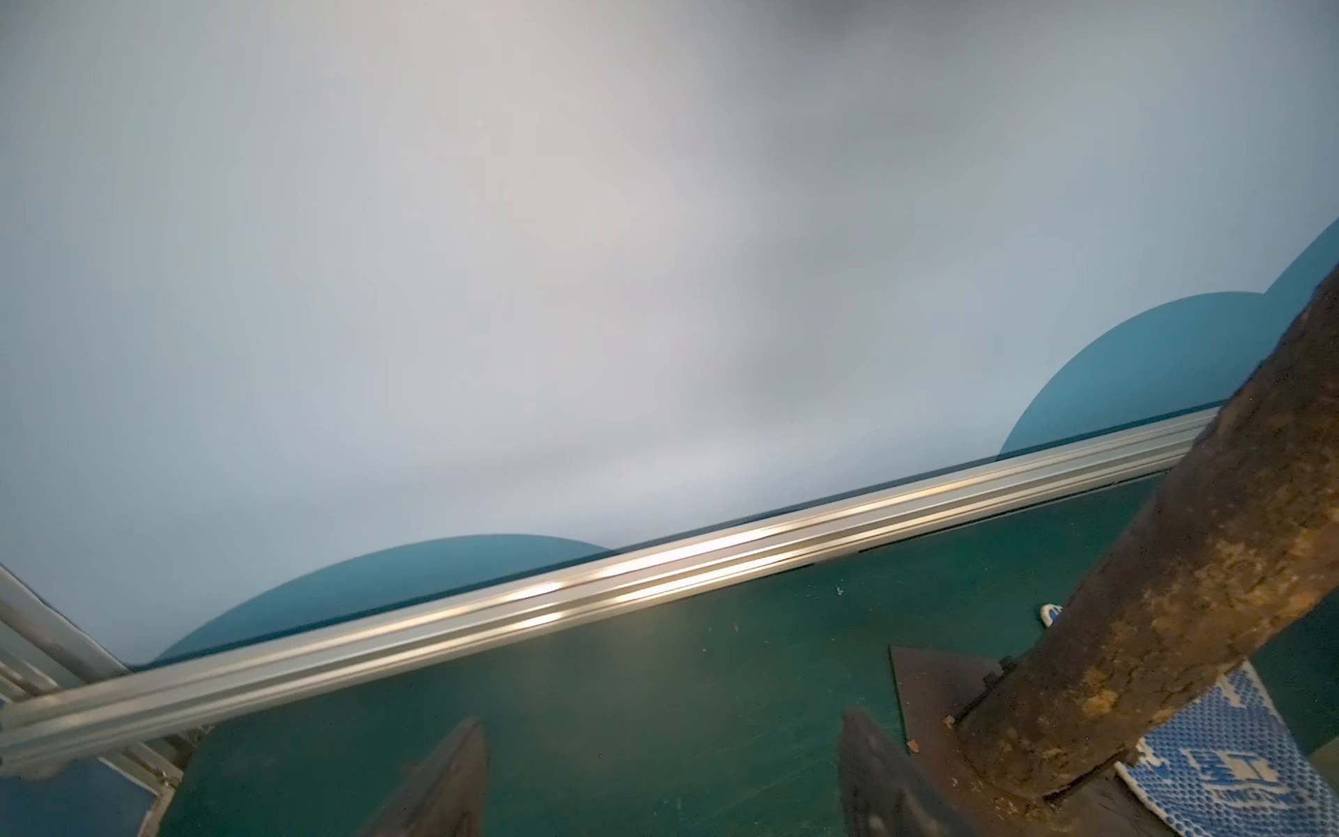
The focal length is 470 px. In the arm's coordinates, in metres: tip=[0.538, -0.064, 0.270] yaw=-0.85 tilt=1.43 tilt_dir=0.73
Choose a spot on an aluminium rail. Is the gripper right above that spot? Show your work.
Aluminium rail: at (652, 572)
Spot straight below the gripper: below the picture
Offset right in the picture ≈ -0.017 m
Offset up in the picture ≈ 0.196 m
Picture right, in the arm's axes = (cos(yaw), sin(yaw)) = (cos(-0.85), sin(-0.85)) = (0.660, -0.751)
Picture up, in the arm's axes = (-sin(yaw), cos(yaw)) = (0.751, 0.660)
Move = offset right × picture right + offset up × picture up = -0.017 × (0.660, -0.751) + 0.196 × (0.751, 0.660) = (0.136, 0.142) m
Goal = tip + move = (0.538, -0.064) + (0.136, 0.142) = (0.674, 0.078) m
Length of the move = √(0.136² + 0.142²) = 0.197 m
Lined up (within 0.02 m)? 0.197 ≥ 0.02, so no
